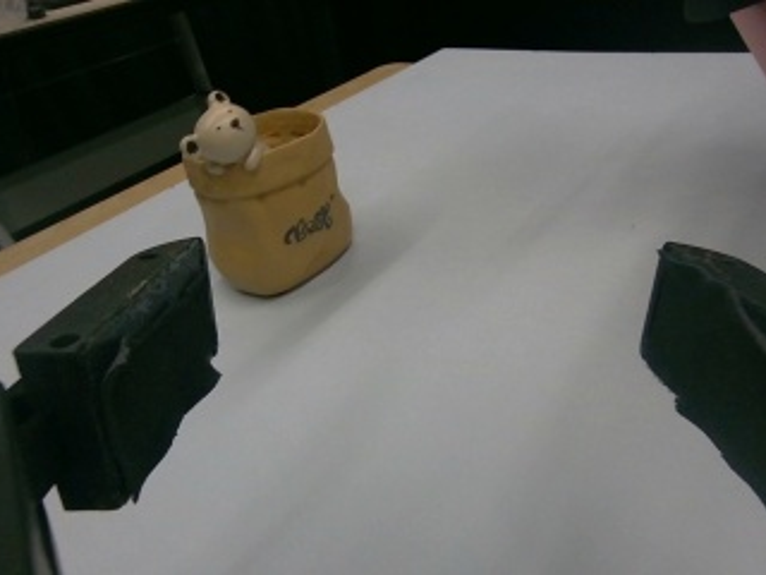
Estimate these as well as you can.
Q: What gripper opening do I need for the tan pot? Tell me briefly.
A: The tan pot: about 7.2 cm.
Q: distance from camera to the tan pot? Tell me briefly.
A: It's roughly 25.8 cm from the lens.
